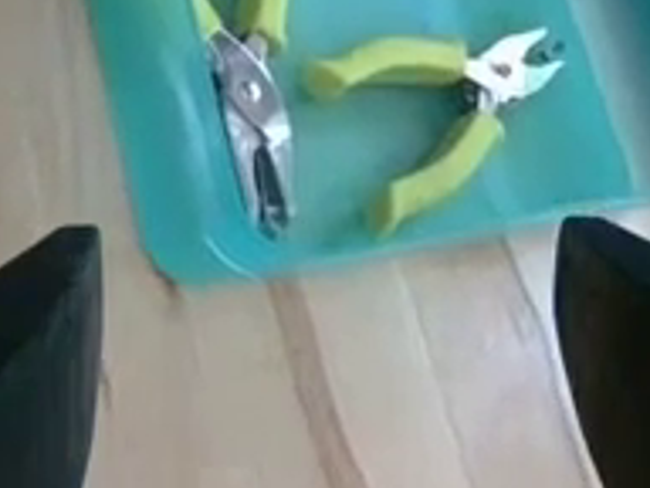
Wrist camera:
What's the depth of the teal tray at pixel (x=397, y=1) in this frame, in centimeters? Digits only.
42.9

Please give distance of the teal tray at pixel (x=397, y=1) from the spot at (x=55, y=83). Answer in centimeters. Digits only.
15.3

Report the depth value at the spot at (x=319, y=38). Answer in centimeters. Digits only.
40.1

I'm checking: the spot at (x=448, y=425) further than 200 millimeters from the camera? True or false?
true

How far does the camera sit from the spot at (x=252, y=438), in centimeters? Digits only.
34.4

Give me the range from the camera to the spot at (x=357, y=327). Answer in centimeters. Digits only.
37.6

